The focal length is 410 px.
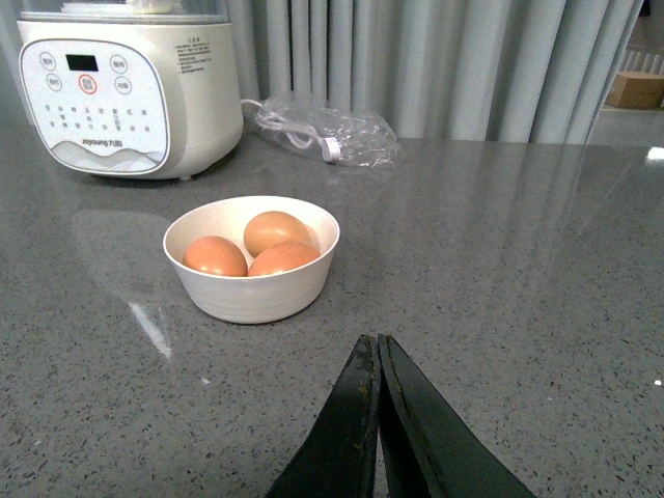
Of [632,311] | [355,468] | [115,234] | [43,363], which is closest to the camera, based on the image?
[355,468]

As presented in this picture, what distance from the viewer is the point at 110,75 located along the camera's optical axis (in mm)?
398

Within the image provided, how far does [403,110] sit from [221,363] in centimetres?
56.5

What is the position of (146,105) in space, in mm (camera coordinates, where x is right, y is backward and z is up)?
(-186, -410, 149)

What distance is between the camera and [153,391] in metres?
0.225

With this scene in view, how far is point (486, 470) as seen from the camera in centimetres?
6.0

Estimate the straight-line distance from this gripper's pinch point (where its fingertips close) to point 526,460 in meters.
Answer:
0.147

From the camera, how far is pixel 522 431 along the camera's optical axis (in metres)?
0.207

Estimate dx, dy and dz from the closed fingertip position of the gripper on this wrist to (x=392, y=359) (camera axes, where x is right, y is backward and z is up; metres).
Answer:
(0.005, 0.012, 0.000)

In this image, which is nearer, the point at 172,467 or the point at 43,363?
the point at 172,467

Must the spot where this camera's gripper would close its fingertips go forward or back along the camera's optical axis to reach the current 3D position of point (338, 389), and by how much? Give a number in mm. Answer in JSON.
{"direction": "back", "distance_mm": 22}

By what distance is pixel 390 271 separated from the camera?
0.333 m

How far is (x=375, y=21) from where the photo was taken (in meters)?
0.601

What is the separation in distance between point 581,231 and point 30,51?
56.5cm

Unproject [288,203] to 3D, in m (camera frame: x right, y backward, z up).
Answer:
(-0.035, -0.332, 0.040)

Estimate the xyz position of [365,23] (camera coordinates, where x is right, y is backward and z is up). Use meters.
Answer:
(0.048, -0.597, 0.336)

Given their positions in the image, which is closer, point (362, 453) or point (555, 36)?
point (362, 453)

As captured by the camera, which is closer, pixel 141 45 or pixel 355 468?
pixel 355 468

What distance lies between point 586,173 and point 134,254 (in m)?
0.556

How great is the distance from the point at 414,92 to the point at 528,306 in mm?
470

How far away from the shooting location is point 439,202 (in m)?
0.456

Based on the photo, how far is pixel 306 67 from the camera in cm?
63.8

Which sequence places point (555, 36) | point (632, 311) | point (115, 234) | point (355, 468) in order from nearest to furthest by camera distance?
point (355, 468) → point (632, 311) → point (115, 234) → point (555, 36)

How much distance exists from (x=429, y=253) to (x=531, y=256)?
0.293ft

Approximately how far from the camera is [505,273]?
334 mm

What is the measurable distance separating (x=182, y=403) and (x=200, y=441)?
0.027m

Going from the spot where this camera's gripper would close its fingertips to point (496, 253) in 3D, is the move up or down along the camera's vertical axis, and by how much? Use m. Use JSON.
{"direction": "up", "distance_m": 0.023}
